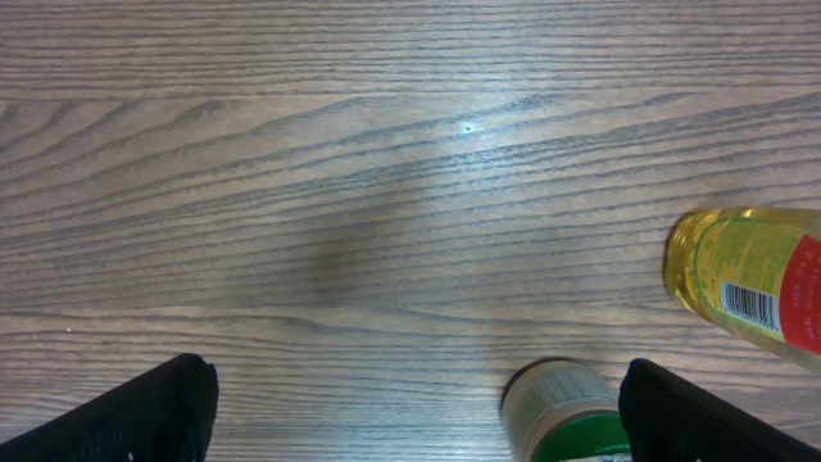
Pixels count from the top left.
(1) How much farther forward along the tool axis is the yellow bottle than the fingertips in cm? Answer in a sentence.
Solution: The along-axis distance from the fingertips to the yellow bottle works out to 8.9 centimetres.
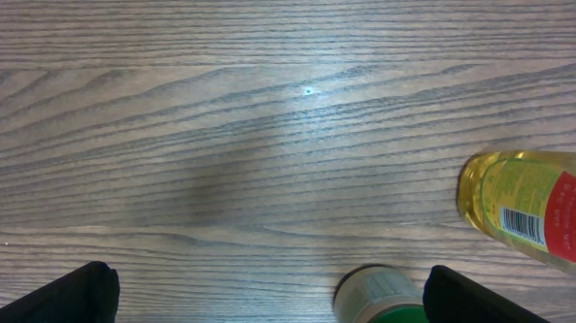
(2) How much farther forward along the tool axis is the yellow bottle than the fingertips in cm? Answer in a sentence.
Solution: The along-axis distance from the fingertips to the yellow bottle works out to 9.0 centimetres.
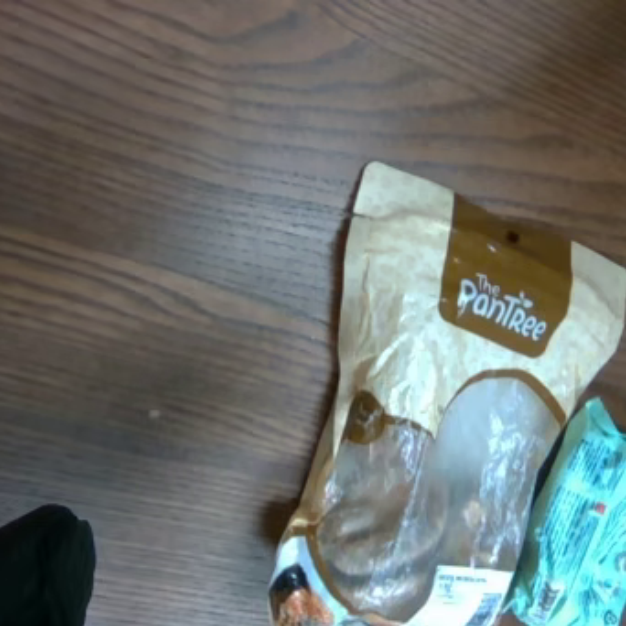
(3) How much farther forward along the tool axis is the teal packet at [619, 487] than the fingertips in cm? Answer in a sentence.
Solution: The along-axis distance from the fingertips to the teal packet at [619, 487] works out to 16.1 centimetres.
